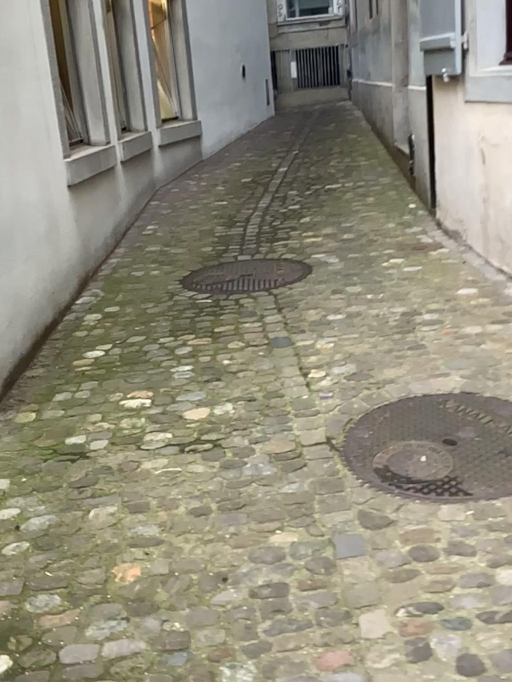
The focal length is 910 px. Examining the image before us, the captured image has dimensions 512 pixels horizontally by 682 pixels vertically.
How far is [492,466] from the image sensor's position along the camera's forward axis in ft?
9.50

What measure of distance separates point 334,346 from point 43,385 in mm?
1262

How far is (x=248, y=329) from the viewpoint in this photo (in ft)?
13.9

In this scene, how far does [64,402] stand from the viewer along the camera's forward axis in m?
3.70

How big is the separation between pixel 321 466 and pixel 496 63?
255 centimetres

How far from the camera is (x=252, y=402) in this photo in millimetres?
3502

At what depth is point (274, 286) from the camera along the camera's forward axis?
4.78m

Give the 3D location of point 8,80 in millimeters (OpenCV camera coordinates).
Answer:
(-1127, -1185, 4144)

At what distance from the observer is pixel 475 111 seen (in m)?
4.72

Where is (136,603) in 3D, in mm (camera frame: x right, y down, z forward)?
(-317, 700, 2434)

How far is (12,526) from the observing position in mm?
2859

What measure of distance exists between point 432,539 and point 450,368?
1181mm

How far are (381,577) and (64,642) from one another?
2.75ft

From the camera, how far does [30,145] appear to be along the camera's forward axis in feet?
14.5

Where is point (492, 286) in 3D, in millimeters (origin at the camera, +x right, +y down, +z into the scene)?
(1164, -268, 4467)

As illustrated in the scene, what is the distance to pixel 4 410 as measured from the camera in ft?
12.2
